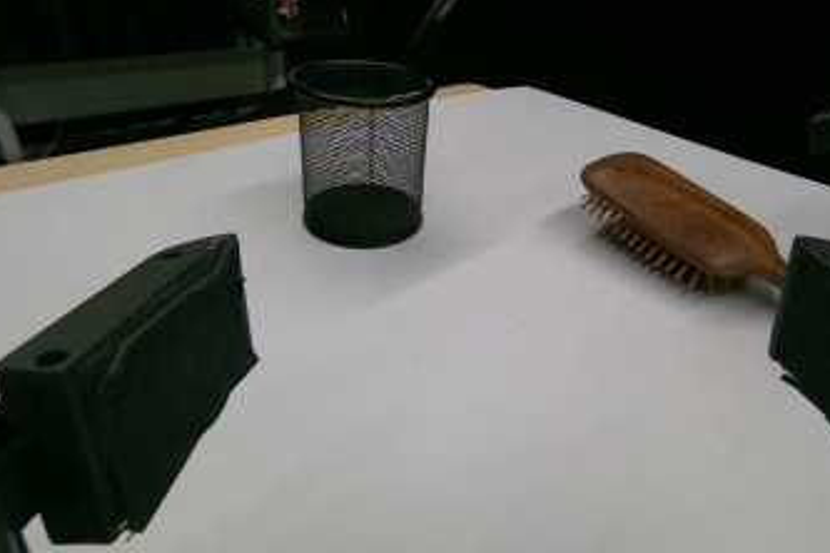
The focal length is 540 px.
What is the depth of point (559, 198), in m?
0.451
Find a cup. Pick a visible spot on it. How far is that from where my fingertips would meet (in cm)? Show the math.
Where the fingertips would meet: at (523, 263), depth ≈ 11.2 cm
Cup: at (362, 153), depth ≈ 32.0 cm
Forward = object depth - fingertip depth = 32.0 - 11.2 = 20.8 cm
Right of the fingertips ≈ -7.7 cm
Down from the fingertips ≈ -6.2 cm
Straight-line distance = sqrt(forward^2 + right^2 + down^2) = sqrt(20.8^2 + (-7.7)^2 + (-6.2)^2) = 23.0 cm
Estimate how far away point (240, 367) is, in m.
0.088
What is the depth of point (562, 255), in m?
0.375
